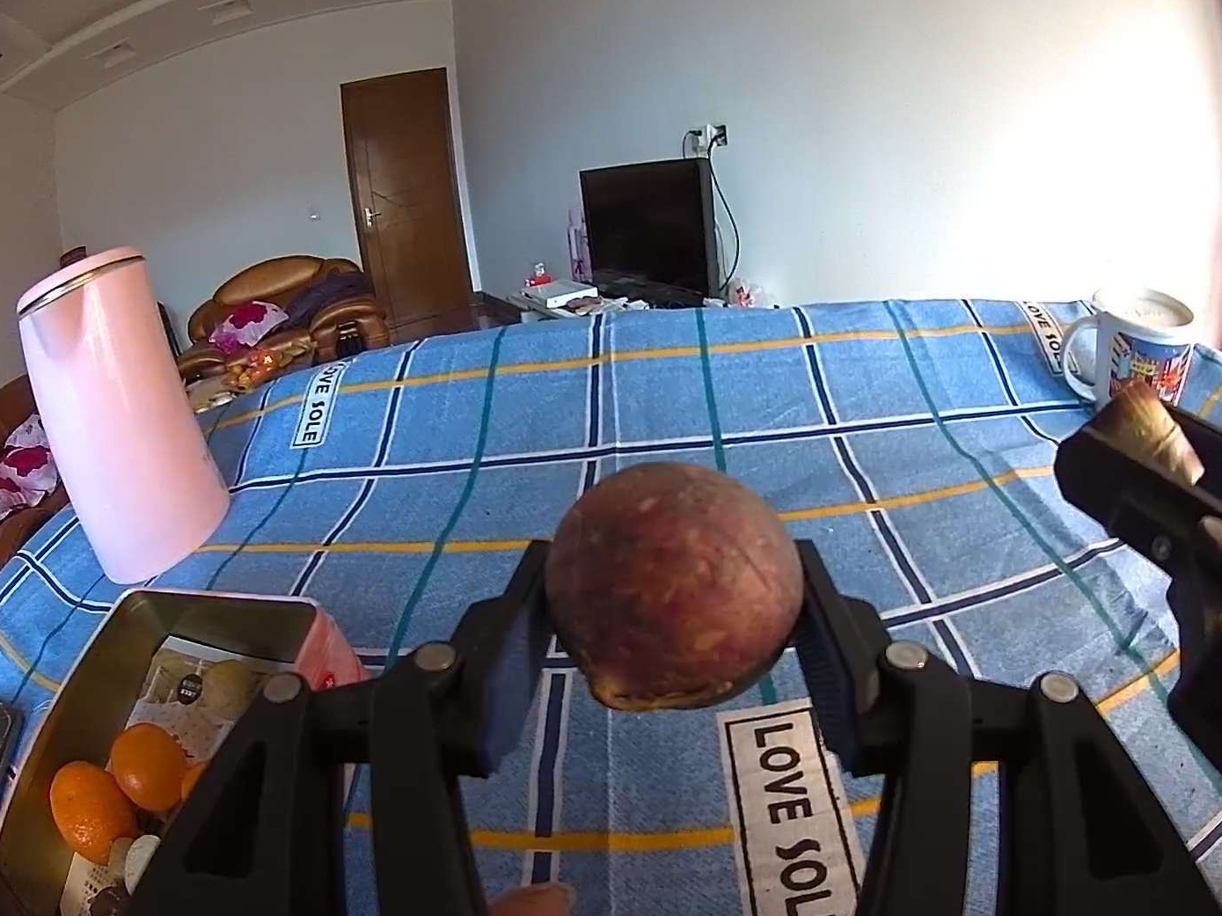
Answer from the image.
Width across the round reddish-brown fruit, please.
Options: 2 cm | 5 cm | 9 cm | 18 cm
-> 5 cm
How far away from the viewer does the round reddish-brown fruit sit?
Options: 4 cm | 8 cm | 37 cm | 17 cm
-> 8 cm
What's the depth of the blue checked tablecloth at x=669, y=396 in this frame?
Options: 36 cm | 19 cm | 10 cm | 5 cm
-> 36 cm
